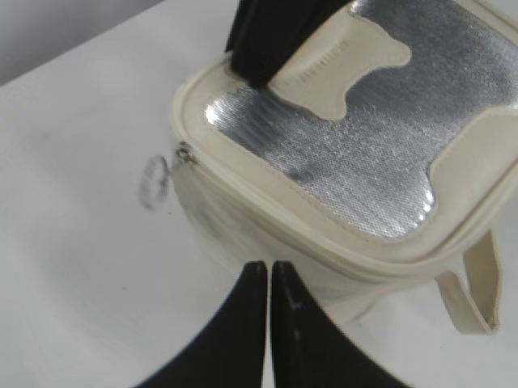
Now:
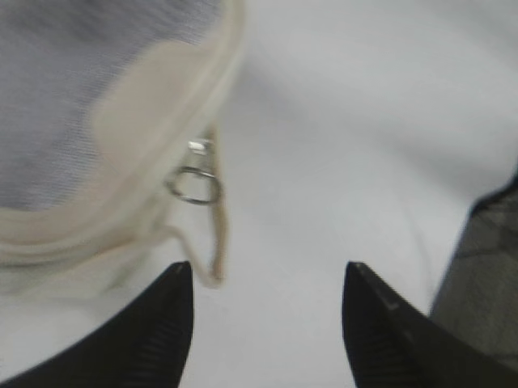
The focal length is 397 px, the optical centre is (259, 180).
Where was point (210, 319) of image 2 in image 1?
[440, 368]
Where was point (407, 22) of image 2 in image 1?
out of view
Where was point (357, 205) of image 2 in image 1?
out of view
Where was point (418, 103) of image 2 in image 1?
out of view
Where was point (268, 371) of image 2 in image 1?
out of view
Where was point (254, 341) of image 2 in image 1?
out of view
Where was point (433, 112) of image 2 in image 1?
out of view
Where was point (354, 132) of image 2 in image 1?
out of view
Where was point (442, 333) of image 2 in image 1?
on the gripper
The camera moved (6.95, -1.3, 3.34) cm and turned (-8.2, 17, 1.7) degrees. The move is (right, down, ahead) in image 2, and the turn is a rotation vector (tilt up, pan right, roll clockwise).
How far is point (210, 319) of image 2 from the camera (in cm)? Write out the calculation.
In image 1: (440, 368)
Lens distortion: small
Without the rotation = (440, 368) rotated by (8.2, -17, -1.7) degrees = (310, 287)
Parallax in x = 310 - 210 = 100 px
Pixels from centre = 310 - 259 = 51 px
Depth = (focal length * move right - pixels from centre * move ahead) / parallax = (397 * 6.95 - 51 * 3.34) / 100 = (2759.15 - 170.34) / 100 = 2588.81 / 100 = 25.9 cm
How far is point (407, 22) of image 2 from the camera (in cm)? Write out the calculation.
In image 1: out of view, so can't triangulate
Depth: about 44.3 cm
